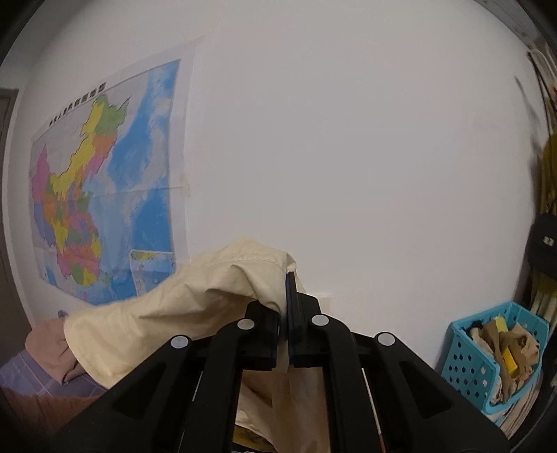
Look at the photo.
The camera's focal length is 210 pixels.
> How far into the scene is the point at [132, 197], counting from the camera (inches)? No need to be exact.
Maybe 12 inches.
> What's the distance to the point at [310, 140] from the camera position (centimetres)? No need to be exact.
Roughly 28 centimetres from the viewpoint.
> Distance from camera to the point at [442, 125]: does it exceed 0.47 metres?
No
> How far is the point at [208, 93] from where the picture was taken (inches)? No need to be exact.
Depth: 11 inches.
